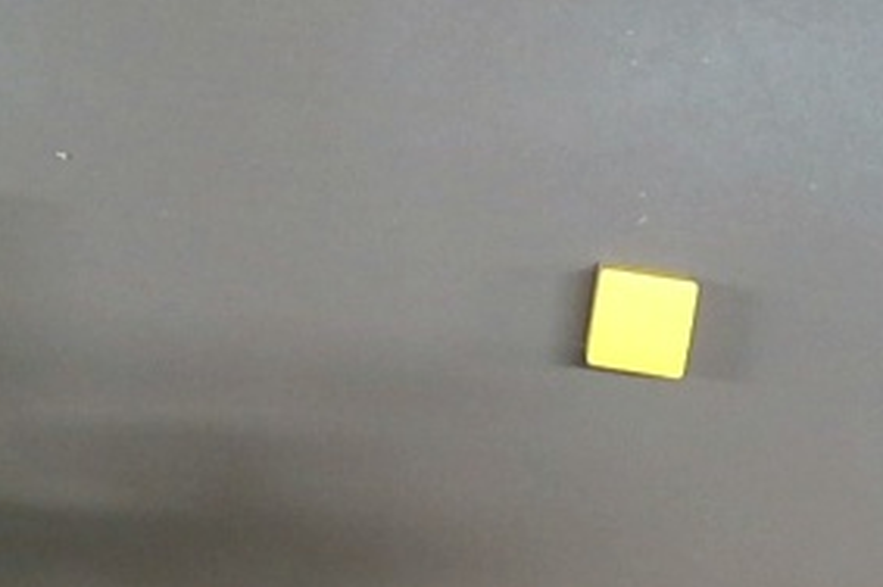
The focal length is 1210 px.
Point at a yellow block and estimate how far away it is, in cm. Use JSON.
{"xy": [644, 310], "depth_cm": 61.3}
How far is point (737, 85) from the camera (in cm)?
63.7
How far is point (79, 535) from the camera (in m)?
0.69
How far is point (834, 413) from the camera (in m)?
0.67
